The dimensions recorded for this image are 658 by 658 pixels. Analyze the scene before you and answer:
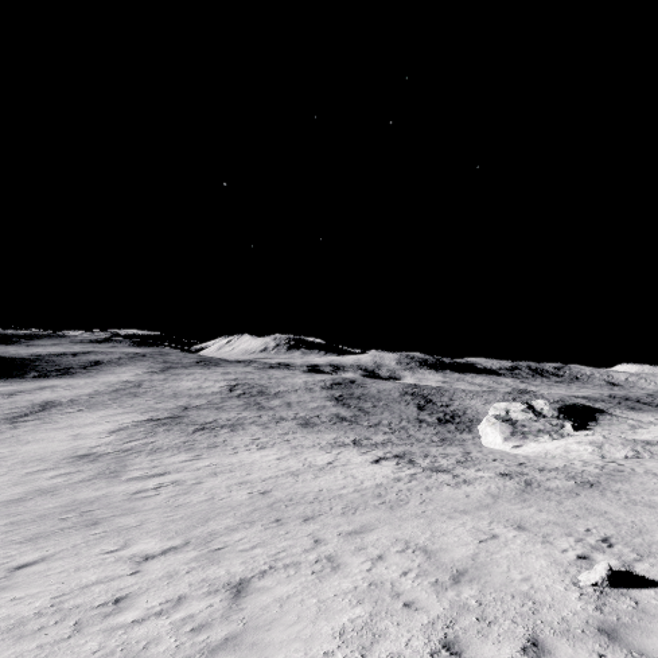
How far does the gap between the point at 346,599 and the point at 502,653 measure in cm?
275

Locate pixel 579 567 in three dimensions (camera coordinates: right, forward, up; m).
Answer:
(4.79, 7.85, -4.60)

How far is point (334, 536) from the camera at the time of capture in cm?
1090

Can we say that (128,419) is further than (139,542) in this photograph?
Yes

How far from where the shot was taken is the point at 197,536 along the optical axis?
11.5m

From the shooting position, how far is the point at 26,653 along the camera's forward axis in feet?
19.9

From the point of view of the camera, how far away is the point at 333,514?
1319cm

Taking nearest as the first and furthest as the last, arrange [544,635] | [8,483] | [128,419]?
[544,635] → [8,483] → [128,419]

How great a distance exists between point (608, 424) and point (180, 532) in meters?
48.0

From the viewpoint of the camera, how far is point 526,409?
48.4 metres

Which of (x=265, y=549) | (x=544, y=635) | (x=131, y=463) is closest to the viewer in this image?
(x=544, y=635)

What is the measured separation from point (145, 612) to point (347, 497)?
9.58m

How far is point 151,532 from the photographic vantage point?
1214 centimetres

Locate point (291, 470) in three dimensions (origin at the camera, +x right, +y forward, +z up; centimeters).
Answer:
(-205, 2348, -799)

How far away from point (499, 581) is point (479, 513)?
5.29 meters

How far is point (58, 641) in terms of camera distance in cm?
636

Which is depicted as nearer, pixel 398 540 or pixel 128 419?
pixel 398 540

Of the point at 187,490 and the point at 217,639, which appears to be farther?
the point at 187,490

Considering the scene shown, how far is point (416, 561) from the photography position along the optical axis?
28.6ft

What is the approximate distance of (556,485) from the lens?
1662 centimetres

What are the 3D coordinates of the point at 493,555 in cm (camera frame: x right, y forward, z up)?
(352, 883, -488)

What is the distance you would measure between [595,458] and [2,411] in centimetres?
6825

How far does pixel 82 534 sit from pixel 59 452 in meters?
28.1
